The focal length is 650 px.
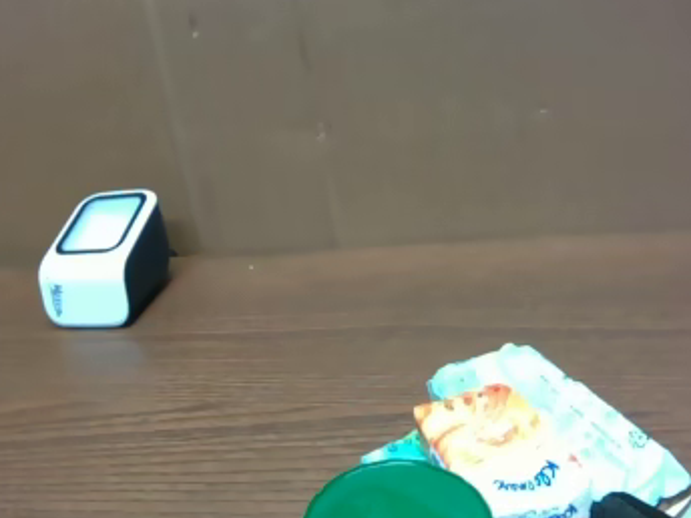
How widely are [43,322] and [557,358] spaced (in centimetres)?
45.1

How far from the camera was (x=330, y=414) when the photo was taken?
409mm

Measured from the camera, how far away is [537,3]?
536 millimetres

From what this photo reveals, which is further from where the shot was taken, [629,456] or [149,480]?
[149,480]

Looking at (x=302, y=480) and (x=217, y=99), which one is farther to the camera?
(x=217, y=99)

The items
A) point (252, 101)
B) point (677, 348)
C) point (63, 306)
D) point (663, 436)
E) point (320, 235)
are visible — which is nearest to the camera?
point (663, 436)

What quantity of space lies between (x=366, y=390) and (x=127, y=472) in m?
0.160

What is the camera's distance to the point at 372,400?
1.377ft

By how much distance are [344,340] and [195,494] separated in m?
0.173

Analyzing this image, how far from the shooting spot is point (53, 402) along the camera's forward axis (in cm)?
46.1

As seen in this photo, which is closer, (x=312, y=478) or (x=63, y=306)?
(x=312, y=478)

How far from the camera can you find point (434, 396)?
378mm

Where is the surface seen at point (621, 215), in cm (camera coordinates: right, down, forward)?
(23.9, -3.7, 59.7)

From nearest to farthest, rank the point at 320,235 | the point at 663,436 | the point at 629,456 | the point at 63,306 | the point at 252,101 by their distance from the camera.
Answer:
1. the point at 629,456
2. the point at 663,436
3. the point at 63,306
4. the point at 252,101
5. the point at 320,235

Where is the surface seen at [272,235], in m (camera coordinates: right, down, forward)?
(-0.077, -0.024, 0.671)

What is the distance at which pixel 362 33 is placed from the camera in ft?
1.869

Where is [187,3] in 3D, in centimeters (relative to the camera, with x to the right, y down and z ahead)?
(-14.3, -23.1, 58.4)

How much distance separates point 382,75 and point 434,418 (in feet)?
1.168

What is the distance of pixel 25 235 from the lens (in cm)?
74.5

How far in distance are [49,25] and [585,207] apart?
53.5 centimetres

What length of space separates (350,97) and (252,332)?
0.757 feet

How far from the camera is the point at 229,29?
1.927ft

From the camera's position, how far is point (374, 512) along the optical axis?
0.223 m
